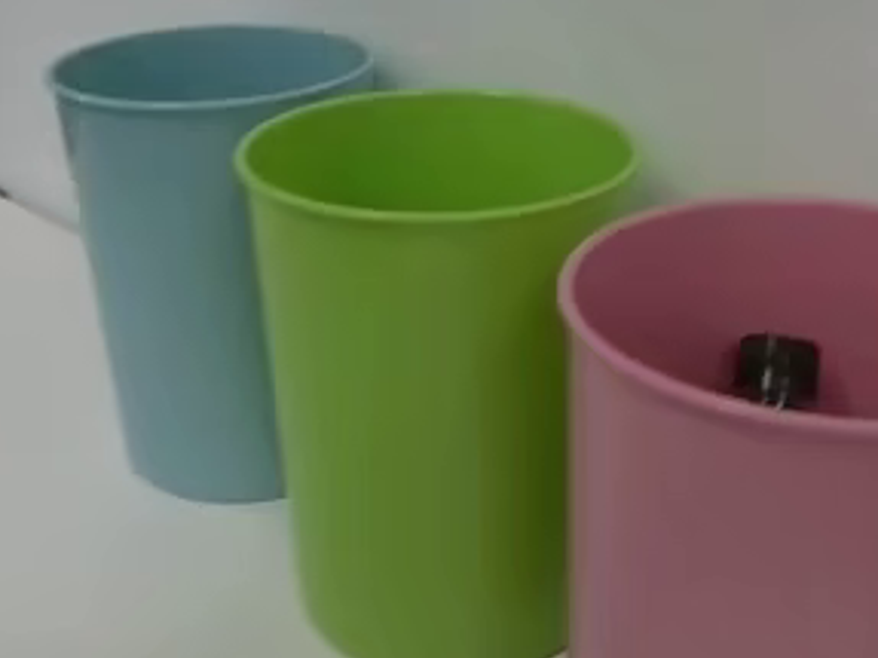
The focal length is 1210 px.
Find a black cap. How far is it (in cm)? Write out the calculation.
Position in the image: (778, 371)
Endpoints: (735, 371), (818, 371)
Size in pixels = 818 - 735 = 83 px
True size ≈ 3.1 cm
Distance from the camera = focal length * true size / size in pixels = 1210 * 3.1 / 83 = 45.2 cm
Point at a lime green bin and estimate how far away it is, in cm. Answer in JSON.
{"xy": [405, 286], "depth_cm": 43.1}
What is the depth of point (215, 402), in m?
0.611
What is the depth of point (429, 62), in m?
0.627
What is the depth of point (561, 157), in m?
0.541
